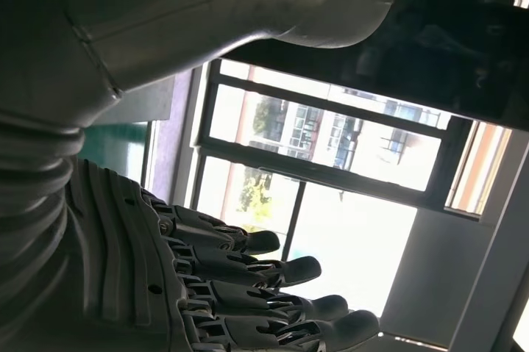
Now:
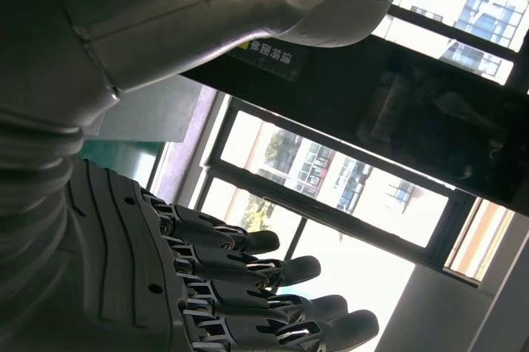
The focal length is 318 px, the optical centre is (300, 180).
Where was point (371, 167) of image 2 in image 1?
[361, 121]
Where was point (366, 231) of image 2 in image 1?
[365, 183]
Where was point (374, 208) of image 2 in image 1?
[370, 163]
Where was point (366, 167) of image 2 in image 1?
[356, 123]
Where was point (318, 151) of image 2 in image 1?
[306, 116]
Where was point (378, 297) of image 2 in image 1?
[385, 246]
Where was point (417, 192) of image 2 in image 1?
[410, 141]
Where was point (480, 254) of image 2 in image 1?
[478, 189]
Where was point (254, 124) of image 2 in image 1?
[237, 97]
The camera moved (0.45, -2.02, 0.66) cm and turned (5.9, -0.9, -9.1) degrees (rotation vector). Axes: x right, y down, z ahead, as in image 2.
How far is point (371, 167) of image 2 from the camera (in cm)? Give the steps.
Match in image 1: (361, 121)
Lens distortion: small
Without the rotation = (361, 121) rotated by (-5.9, 0.9, 9.1) degrees = (371, 165)
Disparity in y = 165 − 167 = -2 px, too small to triangulate
Estimated depth ≈ 264.5 cm
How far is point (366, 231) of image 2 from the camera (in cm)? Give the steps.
Match in image 1: (365, 183)
Lens distortion: small
Without the rotation = (365, 183) rotated by (-5.9, 0.9, 9.1) degrees = (367, 227)
Disparity in y = 227 − 231 = -4 px, too small to triangulate
Estimated depth ≈ 264.6 cm
